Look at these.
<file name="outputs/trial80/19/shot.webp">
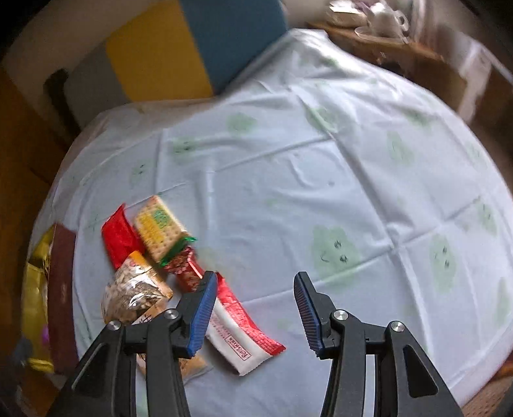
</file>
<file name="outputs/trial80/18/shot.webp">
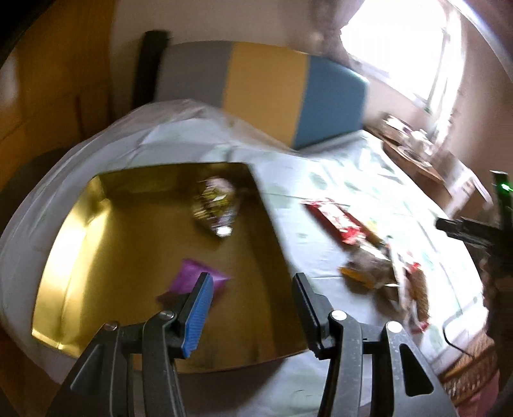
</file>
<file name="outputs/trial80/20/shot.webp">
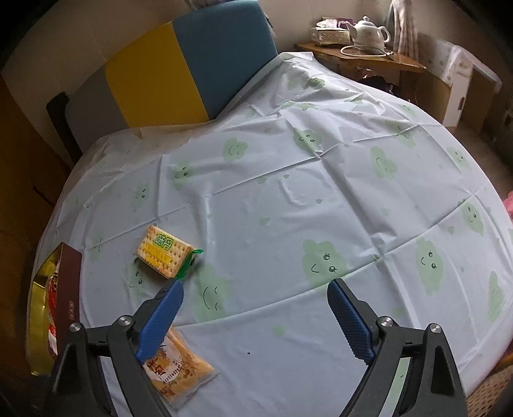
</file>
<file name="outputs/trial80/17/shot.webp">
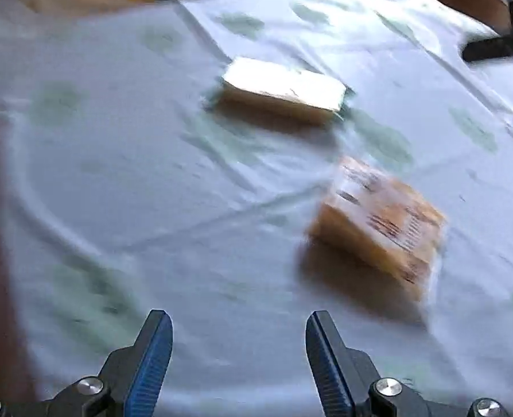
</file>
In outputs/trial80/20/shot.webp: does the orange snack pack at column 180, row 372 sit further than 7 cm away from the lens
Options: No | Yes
Yes
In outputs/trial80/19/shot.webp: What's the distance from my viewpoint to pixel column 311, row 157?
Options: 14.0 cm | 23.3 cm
23.3 cm
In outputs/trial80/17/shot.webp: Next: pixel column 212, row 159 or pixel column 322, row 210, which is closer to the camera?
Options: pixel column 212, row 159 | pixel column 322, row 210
pixel column 322, row 210
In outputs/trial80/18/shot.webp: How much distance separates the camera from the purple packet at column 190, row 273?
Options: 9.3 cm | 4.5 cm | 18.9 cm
18.9 cm
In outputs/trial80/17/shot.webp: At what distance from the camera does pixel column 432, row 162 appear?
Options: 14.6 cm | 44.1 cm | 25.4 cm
25.4 cm
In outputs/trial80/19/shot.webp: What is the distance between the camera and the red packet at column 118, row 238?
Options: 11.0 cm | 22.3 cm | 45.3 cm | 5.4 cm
22.3 cm
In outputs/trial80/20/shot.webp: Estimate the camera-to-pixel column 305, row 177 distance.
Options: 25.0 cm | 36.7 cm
25.0 cm
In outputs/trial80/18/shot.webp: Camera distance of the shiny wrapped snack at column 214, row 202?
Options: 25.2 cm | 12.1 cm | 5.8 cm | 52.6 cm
25.2 cm
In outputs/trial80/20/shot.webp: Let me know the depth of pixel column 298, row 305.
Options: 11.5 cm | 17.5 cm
17.5 cm
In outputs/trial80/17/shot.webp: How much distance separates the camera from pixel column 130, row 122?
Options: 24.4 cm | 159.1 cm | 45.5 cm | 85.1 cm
24.4 cm
